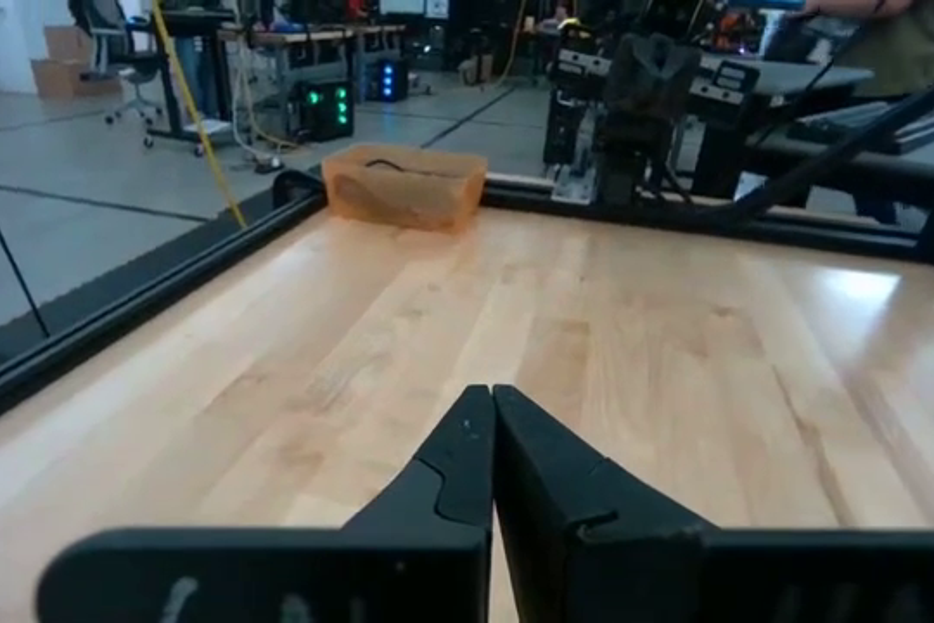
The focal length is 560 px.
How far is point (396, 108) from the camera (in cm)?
579.2
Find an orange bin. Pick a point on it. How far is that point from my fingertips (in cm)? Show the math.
Where the fingertips would meet: pixel (488, 414), depth ≈ 11.0 cm
Orange bin: pixel (403, 187), depth ≈ 64.8 cm
Forward = object depth - fingertip depth = 64.8 - 11.0 = 53.8 cm
Right of the fingertips ≈ -4.8 cm
Down from the fingertips ≈ -16.8 cm
Distance = √(forward² + right² + down²) = √(53.8² + (-4.8)² + (-16.8)²) = 56.6 cm
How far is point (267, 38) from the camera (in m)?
4.317
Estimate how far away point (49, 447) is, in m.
0.322
